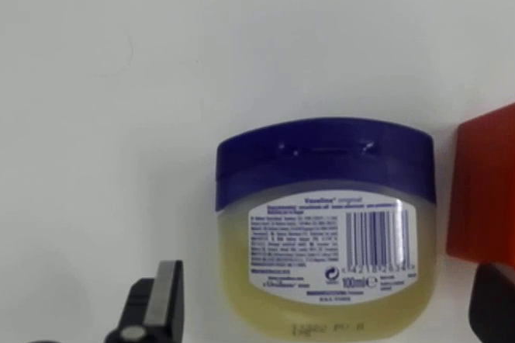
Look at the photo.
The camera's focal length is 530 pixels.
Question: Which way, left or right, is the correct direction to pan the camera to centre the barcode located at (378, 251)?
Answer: right

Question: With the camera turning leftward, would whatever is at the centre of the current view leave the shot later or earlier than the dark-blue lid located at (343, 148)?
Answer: later

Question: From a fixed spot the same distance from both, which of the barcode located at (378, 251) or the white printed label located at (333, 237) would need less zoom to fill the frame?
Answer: the white printed label

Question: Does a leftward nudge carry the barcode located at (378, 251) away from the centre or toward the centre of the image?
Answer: toward the centre

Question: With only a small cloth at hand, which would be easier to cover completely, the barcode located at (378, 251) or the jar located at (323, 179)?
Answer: the barcode

